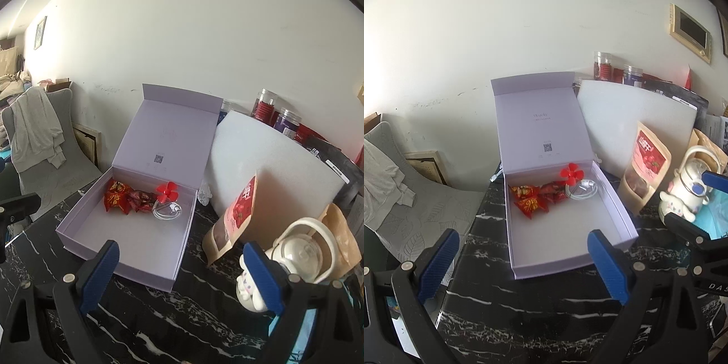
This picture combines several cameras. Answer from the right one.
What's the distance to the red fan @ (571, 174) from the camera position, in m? 0.395 meters
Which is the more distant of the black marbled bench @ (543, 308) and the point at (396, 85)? the point at (396, 85)
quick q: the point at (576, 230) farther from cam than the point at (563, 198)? no
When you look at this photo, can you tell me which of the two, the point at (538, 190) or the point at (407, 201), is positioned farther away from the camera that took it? the point at (407, 201)
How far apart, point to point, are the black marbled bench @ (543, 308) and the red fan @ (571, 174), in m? 0.285 meters
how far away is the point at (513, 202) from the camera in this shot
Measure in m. 0.387 meters
